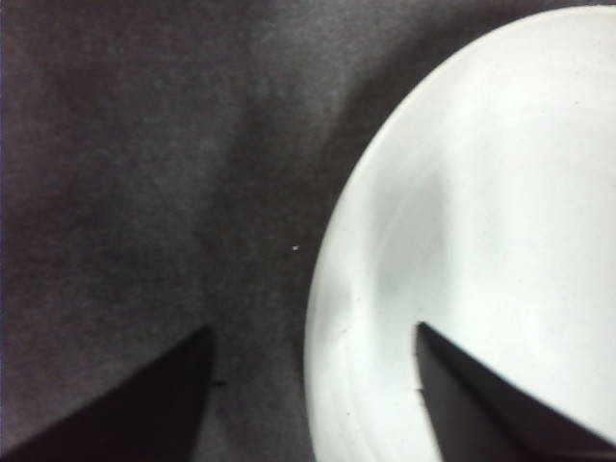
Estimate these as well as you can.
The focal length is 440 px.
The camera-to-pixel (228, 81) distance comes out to 131 millimeters.
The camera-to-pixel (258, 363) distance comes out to 136 millimeters.
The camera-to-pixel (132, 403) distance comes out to 82 millimeters.
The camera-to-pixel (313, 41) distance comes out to 137 millimeters.
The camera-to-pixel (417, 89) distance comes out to 118 millimeters.
